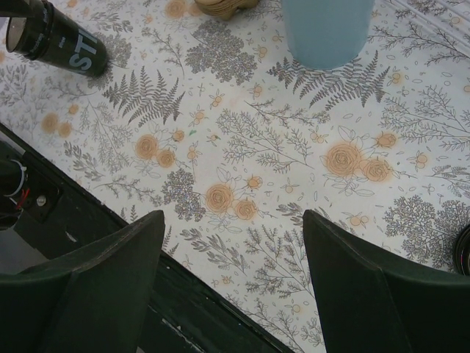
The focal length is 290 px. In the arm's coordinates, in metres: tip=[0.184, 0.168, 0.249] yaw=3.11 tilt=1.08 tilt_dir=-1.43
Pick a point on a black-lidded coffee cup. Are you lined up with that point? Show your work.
Black-lidded coffee cup: pixel (48, 37)
Spot straight below the gripper: (289, 226)
Offset right in the image ≈ -0.306 m
Offset up in the image ≈ 0.255 m
Image right, in the arm's axes = (cos(yaw), sin(yaw)) = (cos(3.11), sin(3.11)) = (-1.000, 0.032)
Image up, in the arm's axes = (-sin(yaw), cos(yaw)) = (-0.032, -1.000)
Move = offset right * image right + offset up * image up = -0.306 * (-1.000, 0.032) + 0.255 * (-0.032, -1.000) = (0.298, -0.265) m
Goal = tip + move = (0.184, 0.168) + (0.298, -0.265) = (0.482, -0.097) m
Length of the move = sqrt(0.298^2 + (-0.265)^2) = 0.399 m
Lined up (within 0.02 m)? 0.399 >= 0.02, so no
